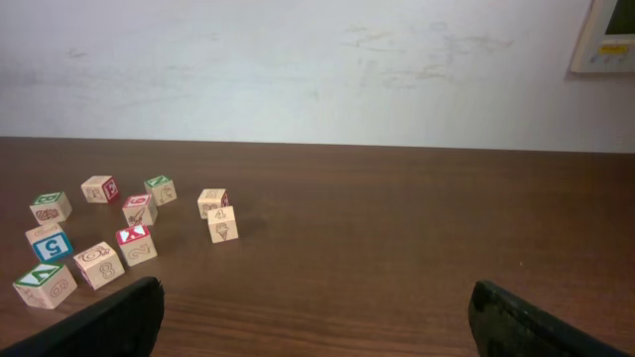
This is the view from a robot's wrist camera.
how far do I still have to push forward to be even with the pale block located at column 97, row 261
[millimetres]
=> ~181 millimetres
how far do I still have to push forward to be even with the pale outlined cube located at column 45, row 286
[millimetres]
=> ~152 millimetres
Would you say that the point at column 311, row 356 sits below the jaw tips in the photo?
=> yes
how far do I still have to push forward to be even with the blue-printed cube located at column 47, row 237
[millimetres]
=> ~218 millimetres
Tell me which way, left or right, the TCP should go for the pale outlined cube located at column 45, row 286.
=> left
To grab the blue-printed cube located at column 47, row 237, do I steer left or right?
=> left
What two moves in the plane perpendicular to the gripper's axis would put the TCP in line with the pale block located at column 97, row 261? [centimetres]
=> 21.7 centimetres to the left, 13.7 centimetres down
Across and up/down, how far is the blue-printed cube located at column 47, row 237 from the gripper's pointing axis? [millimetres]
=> 297 millimetres to the left, 135 millimetres down
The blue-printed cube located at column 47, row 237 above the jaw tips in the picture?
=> yes
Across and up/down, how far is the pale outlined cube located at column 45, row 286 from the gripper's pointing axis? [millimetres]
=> 250 millimetres to the left, 142 millimetres down
